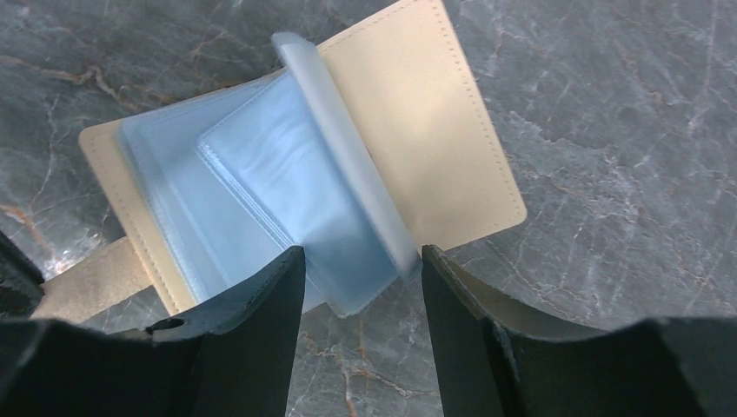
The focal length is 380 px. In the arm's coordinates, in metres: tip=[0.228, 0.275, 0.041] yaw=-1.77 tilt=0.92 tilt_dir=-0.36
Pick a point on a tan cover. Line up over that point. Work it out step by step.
Tan cover: at (395, 60)
Going straight down, the gripper lands at: (363, 252)
Offset right in the picture ≈ 0.014 m
Offset up in the picture ≈ 0.079 m
Picture right, in the arm's axes = (cos(yaw), sin(yaw)) = (cos(-1.77), sin(-1.77)) = (-0.198, -0.980)
Picture up, in the arm's axes = (-sin(yaw), cos(yaw)) = (0.980, -0.198)
Move = offset right * picture right + offset up * picture up = 0.014 * (-0.198, -0.980) + 0.079 * (0.980, -0.198) = (0.075, -0.029) m
New position = tip + move = (0.228, 0.275) + (0.075, -0.029) = (0.303, 0.246) m
Distance to move = sqrt(0.075^2 + (-0.029)^2) = 0.080 m
Lined up before moving (within 0.02 m)? 0.080 >= 0.02, so no
